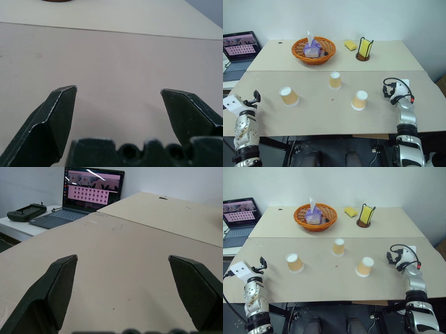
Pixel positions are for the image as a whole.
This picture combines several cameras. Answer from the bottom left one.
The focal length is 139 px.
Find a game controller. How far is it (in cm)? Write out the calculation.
Pixel: (26, 212)
Endpoints: (10, 219), (45, 206)
Size in pixels = √((45 − 10)² + (219 − 206)²) = 37 px
Physical size ≈ 17.8 cm
Depth = focal length × physical size ÷ size in pixels = 139 × 17.8 ÷ 37 = 66.9 cm
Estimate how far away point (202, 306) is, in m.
0.067
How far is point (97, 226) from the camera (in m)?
0.280
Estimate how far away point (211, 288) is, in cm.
6.1
